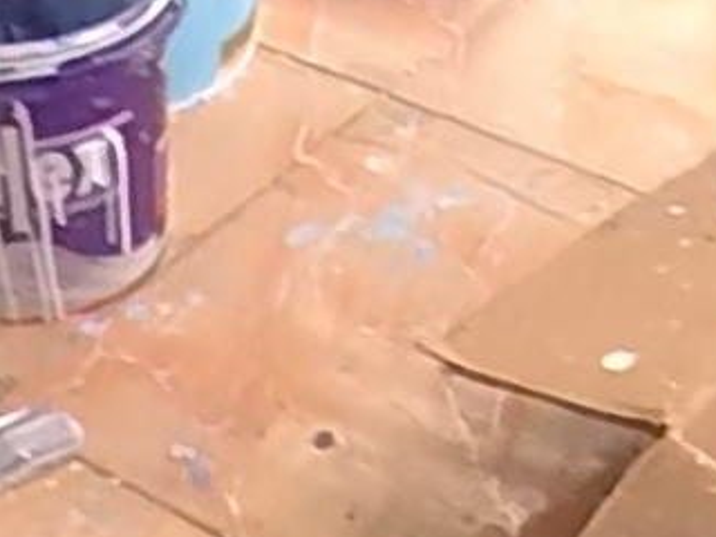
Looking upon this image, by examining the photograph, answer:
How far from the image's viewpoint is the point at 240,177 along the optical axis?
1.168 meters

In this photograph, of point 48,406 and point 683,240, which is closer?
point 683,240

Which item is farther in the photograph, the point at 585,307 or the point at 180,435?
the point at 180,435

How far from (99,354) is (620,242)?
0.312 metres

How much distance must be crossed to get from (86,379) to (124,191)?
0.362 feet

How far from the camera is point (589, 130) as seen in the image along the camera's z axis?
1.126m

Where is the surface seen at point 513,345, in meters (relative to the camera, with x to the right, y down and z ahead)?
(0.074, 0.037, 0.749)

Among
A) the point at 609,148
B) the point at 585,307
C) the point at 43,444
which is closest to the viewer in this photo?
the point at 585,307

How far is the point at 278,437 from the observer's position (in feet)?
2.857

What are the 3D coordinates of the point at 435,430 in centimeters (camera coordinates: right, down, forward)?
(4.4, 9.3, 89.8)

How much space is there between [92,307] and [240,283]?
0.093m

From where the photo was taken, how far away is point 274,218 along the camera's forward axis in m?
1.035

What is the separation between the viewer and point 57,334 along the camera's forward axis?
0.936m

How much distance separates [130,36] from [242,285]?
198 millimetres

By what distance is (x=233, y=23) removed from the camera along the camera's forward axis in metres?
1.159

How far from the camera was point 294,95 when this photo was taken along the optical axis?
1198mm

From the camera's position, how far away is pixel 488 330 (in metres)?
0.774

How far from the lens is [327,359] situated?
933mm

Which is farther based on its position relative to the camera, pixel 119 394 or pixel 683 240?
pixel 119 394

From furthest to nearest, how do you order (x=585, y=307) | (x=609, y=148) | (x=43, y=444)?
(x=609, y=148) > (x=43, y=444) > (x=585, y=307)

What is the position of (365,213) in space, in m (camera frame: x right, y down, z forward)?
(0.005, -0.036, 1.047)

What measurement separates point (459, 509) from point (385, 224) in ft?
0.806

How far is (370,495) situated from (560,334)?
0.158 metres
